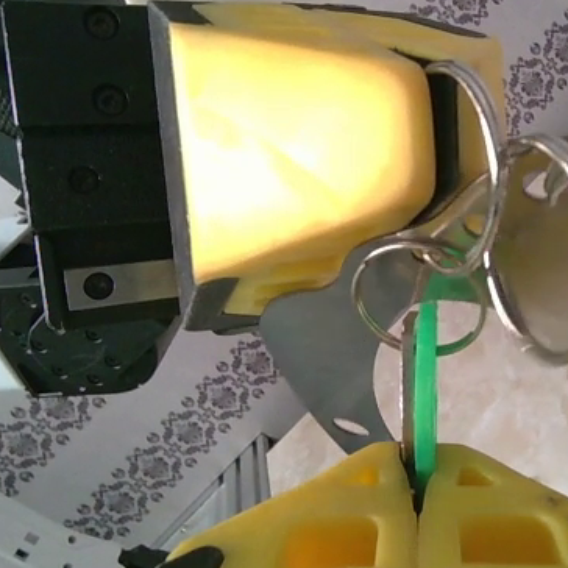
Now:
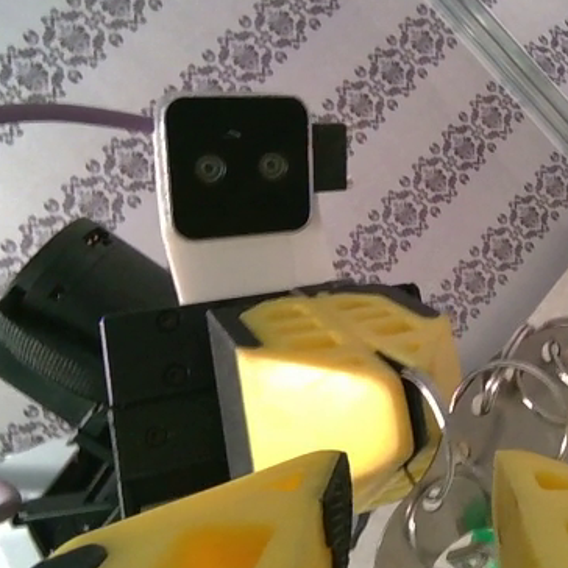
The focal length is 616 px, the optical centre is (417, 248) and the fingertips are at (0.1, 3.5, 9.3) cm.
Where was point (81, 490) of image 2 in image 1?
[27, 266]
